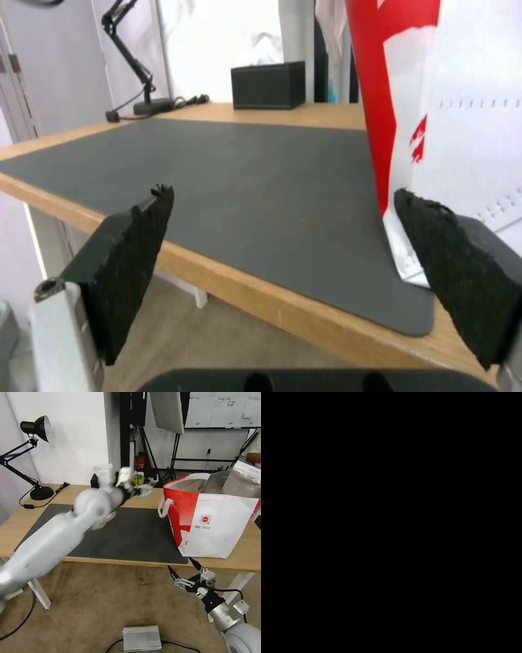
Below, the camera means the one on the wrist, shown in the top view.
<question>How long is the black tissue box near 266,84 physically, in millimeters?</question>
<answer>227 millimeters</answer>
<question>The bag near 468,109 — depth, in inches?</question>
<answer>6.6 inches</answer>
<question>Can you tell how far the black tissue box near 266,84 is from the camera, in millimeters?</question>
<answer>784 millimeters</answer>
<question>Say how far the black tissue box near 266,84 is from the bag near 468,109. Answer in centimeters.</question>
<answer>65.9 centimeters</answer>
